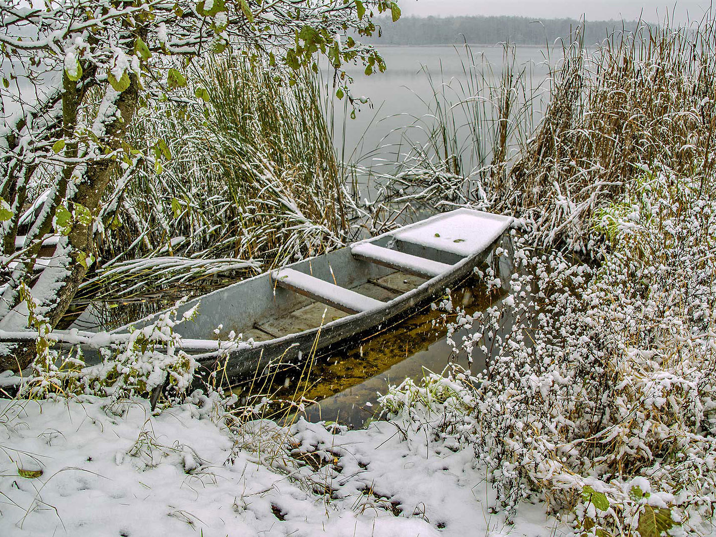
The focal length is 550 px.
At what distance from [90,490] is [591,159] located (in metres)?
4.09

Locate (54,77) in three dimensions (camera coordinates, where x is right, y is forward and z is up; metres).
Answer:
(-1.07, 1.94, 0.67)

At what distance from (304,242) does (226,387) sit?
5.44ft

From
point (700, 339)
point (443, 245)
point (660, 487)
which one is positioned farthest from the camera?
point (443, 245)

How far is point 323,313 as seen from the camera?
10.5 feet

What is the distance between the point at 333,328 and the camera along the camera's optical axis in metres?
2.51

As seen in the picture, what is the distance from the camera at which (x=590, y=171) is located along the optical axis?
13.8 feet

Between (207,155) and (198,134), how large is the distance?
0.15 metres

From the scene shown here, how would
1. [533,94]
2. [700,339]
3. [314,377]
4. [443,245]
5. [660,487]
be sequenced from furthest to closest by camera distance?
[533,94], [443,245], [314,377], [700,339], [660,487]

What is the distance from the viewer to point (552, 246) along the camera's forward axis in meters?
4.29

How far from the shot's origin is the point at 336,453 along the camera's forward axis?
1.99m

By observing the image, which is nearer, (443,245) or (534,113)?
(443,245)

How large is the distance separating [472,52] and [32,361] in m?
4.28

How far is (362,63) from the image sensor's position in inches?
79.7

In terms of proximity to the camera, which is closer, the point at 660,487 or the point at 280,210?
the point at 660,487

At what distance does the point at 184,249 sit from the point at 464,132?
354cm

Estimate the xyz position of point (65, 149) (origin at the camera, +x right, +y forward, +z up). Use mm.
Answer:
(-961, 1811, 392)

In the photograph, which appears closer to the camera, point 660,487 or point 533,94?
point 660,487

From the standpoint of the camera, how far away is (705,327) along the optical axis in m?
2.19

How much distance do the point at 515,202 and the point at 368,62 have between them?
3.26 m

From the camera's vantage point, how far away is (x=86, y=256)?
1.80 meters

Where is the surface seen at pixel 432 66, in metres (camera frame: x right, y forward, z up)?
(0.69, 5.10, 1.88)

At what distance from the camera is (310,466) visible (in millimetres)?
1821
